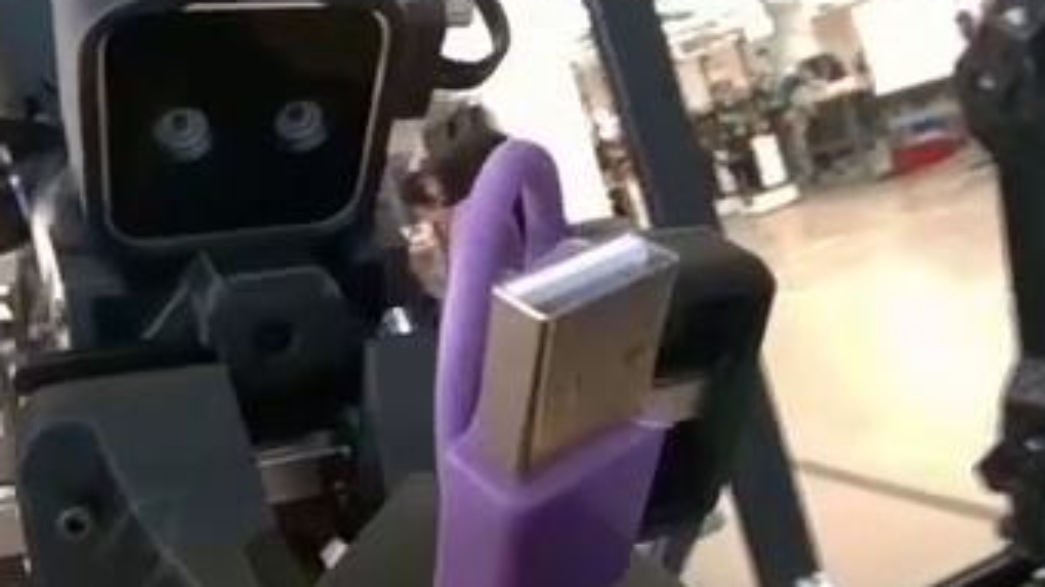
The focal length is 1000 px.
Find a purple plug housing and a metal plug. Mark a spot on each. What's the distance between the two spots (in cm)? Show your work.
Purple plug housing: at (484, 530), depth ≈ 7.1 cm
Metal plug: at (570, 361), depth ≈ 6.8 cm
Offset across the image ≈ 1.3 cm
Depth offset = 7.1 − 6.8 = 0.3 cm
Straight-line distance = √(offset across the image² + depth offset²) = √(1.3² + 0.3²) = 1.3 cm
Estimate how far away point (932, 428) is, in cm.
366.3
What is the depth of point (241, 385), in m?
0.166
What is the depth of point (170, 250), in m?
0.167
